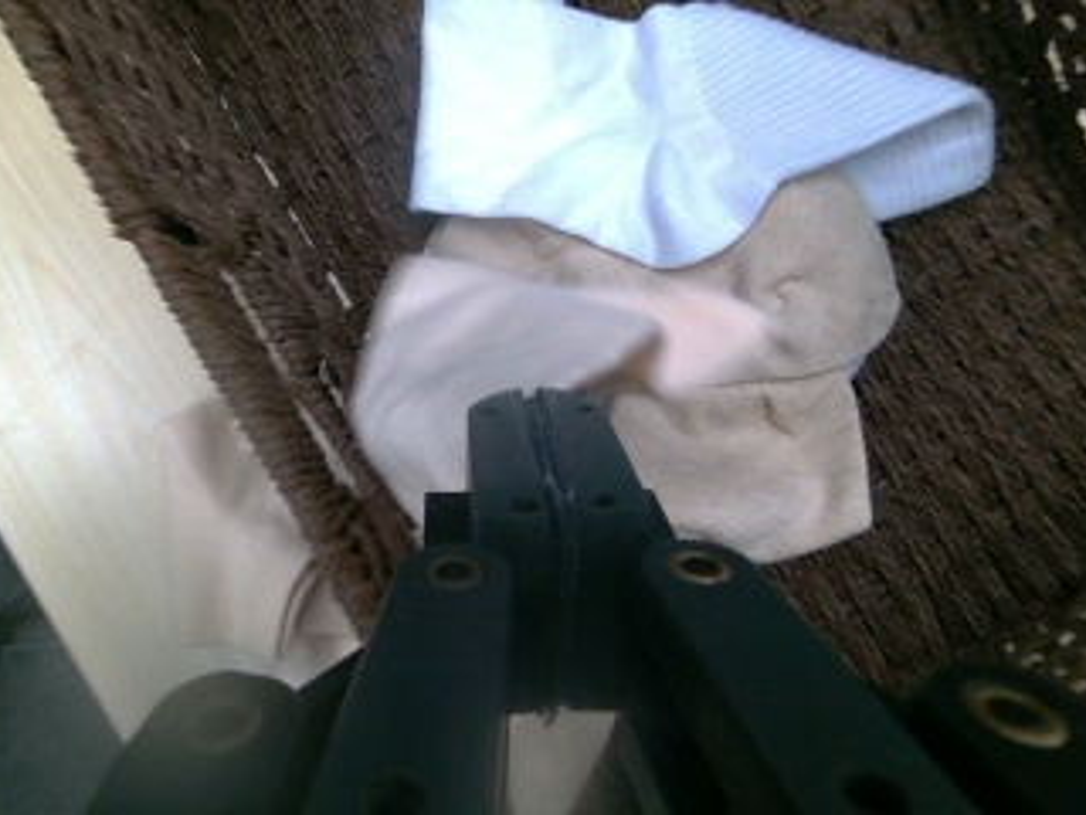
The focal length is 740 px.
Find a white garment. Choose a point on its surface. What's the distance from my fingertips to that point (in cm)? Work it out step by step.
Where the fingertips would meet: pixel (522, 449), depth ≈ 11.2 cm
White garment: pixel (622, 130), depth ≈ 24.9 cm
Ahead = object depth − fingertip depth = 24.9 − 11.2 = 13.7 cm
Right of the fingertips ≈ 4.5 cm
Down from the fingertips ≈ -10.0 cm
Distance = √(ahead² + right² + down²) = √(13.7² + 4.5² + (-10.0)²) = 17.5 cm
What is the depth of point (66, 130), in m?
0.166
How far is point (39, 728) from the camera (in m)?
0.399
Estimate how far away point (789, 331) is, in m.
0.225
